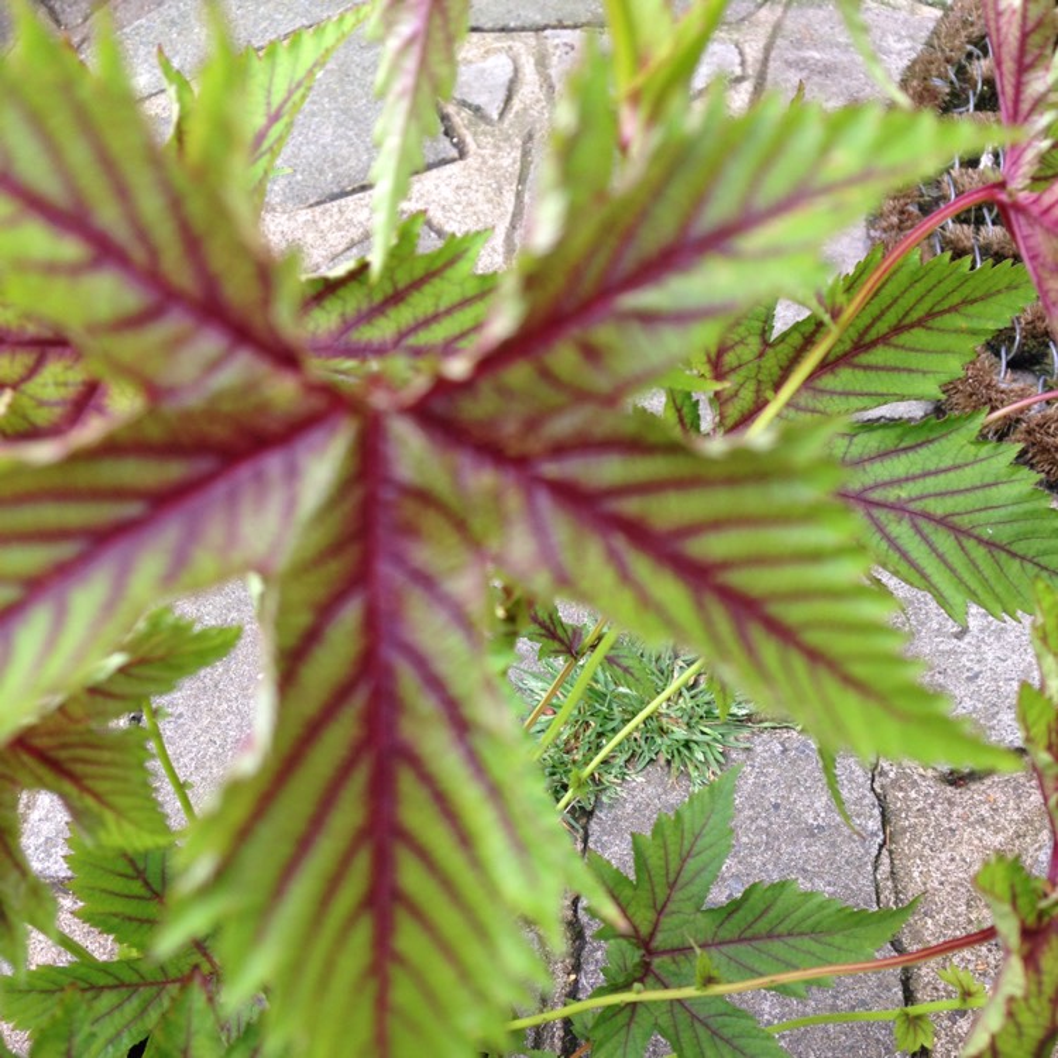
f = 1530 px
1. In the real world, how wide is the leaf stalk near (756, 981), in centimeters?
about 0.3 cm
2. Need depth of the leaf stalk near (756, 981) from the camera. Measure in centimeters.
about 49.9 cm
